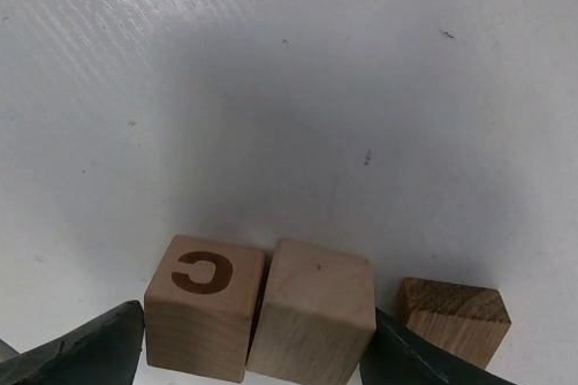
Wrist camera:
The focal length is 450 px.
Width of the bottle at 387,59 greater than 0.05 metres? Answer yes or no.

I can't see the bottle here.

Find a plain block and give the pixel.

310,315

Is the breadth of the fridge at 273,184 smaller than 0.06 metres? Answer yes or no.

I don't see the fridge anywhere in the frame.

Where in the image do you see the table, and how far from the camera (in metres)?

232,98, 0.115 metres

